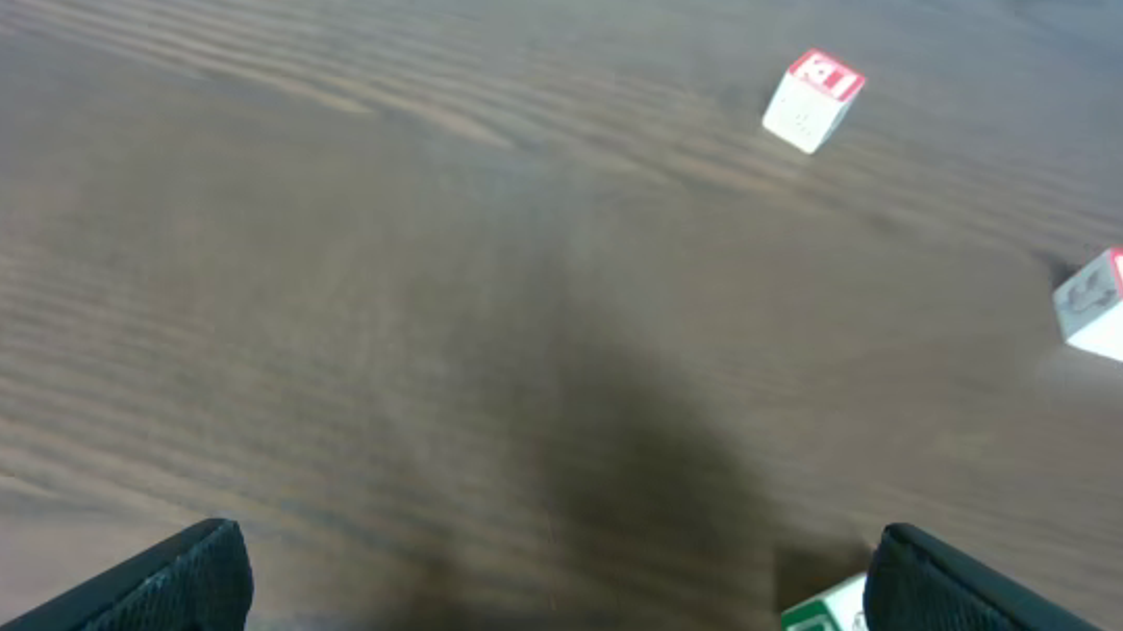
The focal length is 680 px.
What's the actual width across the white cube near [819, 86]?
About 3.1 centimeters
